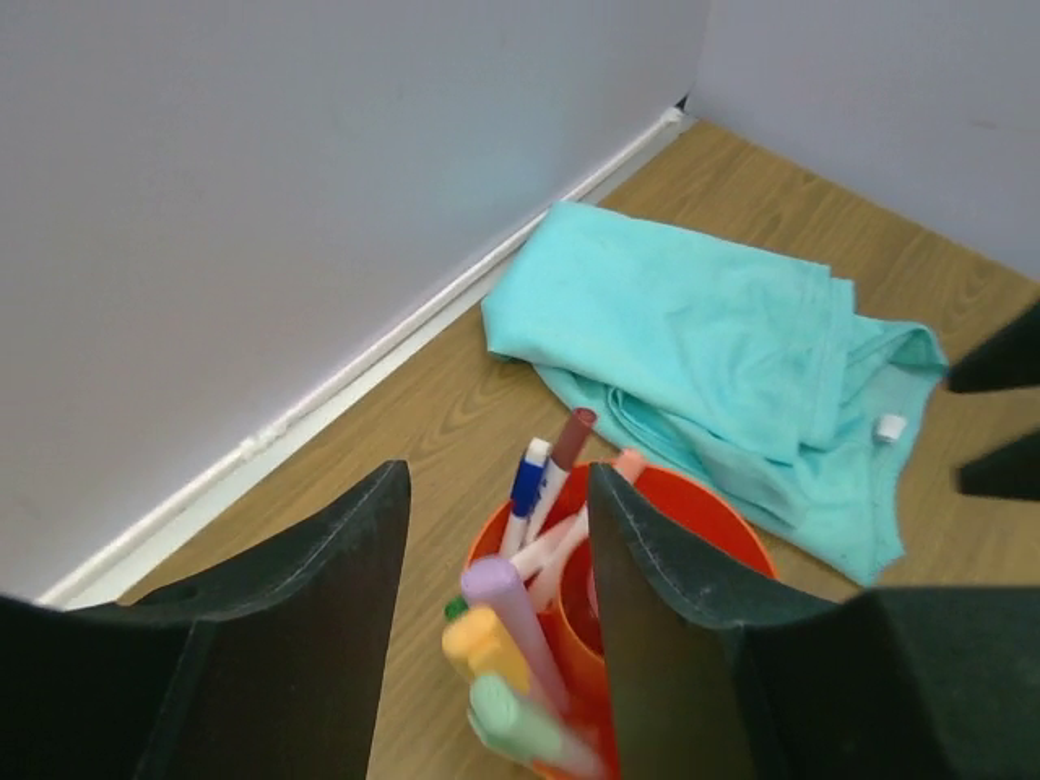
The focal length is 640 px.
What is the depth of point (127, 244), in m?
0.297
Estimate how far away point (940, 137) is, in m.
0.549
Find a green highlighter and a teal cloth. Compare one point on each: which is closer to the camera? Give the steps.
Green highlighter: pixel (511, 723), depth ~ 22.1 cm
Teal cloth: pixel (723, 358), depth ~ 45.9 cm
Comparison: 22.1 < 45.9
Closer: green highlighter
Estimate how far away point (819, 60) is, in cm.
57.3
